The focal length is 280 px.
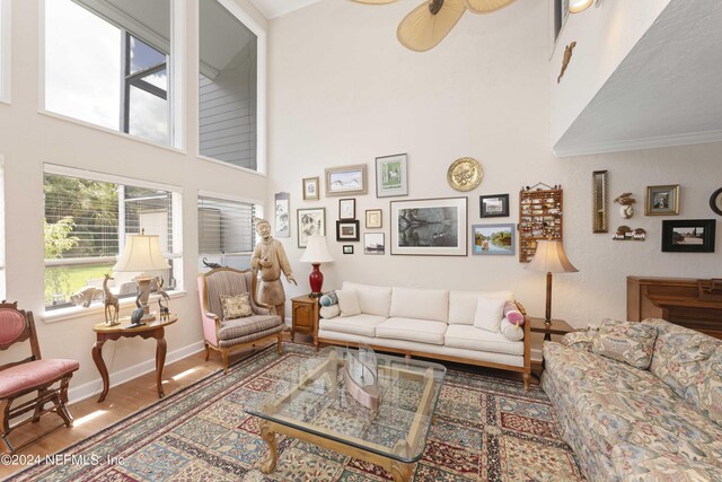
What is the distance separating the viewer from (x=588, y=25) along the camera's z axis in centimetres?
209

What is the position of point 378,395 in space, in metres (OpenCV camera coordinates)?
(0.13, 1.11, 2.05)

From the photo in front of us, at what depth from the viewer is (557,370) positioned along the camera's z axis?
2242mm

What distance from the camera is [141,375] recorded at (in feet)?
9.95

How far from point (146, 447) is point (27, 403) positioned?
0.96 m

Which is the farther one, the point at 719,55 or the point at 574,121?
the point at 574,121

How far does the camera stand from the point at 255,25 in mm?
4648

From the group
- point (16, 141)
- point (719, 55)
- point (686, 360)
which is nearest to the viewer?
point (719, 55)

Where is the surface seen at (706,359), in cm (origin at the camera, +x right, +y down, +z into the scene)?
(223, 76, 183)

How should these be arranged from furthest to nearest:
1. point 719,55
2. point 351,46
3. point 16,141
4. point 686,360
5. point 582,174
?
point 351,46, point 582,174, point 16,141, point 686,360, point 719,55

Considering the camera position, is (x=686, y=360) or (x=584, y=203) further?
(x=584, y=203)

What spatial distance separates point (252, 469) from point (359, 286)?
2.39m

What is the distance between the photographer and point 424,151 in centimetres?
386

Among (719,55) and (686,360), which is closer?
(719,55)

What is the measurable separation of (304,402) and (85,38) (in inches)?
160

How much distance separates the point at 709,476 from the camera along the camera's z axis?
3.88ft

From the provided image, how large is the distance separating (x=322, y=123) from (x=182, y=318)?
335 centimetres

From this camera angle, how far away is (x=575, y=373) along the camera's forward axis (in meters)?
2.07

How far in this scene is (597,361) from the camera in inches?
87.7

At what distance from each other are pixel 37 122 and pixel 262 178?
261cm

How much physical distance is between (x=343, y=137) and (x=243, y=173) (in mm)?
1646

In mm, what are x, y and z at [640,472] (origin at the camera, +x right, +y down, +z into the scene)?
(1226, 1016, 1250)

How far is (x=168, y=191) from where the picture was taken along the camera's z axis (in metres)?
3.38
